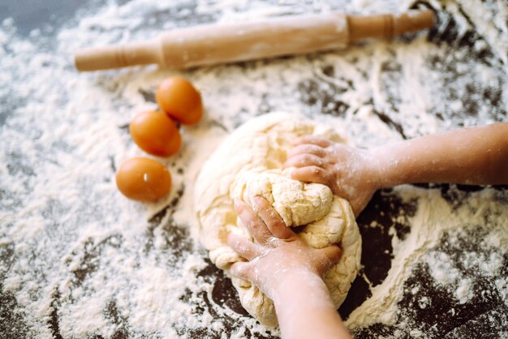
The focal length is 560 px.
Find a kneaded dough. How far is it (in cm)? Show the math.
Pixel: (282, 192)
Edge pixels: (232, 134), (336, 306)
Apparent size = √((336 - 232)² + (306 - 134)²) = 201 px
Physical size ≈ 19.4 cm
Depth = focal length · physical size / apparent size = 560 · 19.4 / 201 = 54.0 cm
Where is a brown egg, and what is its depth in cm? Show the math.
Pixel: (143, 179)
Edge pixels: (116, 176), (170, 182)
Apparent size = √((170 - 116)² + (182 - 176)²) = 54 px
Physical size ≈ 5.5 cm
Depth = focal length · physical size / apparent size = 560 · 5.5 / 54 = 57.0 cm
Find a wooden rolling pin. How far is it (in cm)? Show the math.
Pixel: (252, 40)
Edge pixels: (75, 59), (432, 18)
Apparent size = √((432 - 75)² + (59 - 18)²) = 359 px
Physical size ≈ 40.2 cm
Depth = focal length · physical size / apparent size = 560 · 40.2 / 359 = 62.7 cm
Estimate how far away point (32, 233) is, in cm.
57.7
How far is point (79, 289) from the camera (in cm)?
55.6
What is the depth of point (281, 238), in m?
0.502
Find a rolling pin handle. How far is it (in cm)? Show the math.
Pixel: (118, 56)
Edge pixels: (75, 61), (161, 51)
Apparent size = √((161 - 75)² + (61 - 51)²) = 87 px
Physical size ≈ 9.6 cm
Depth = focal length · physical size / apparent size = 560 · 9.6 / 87 = 61.8 cm
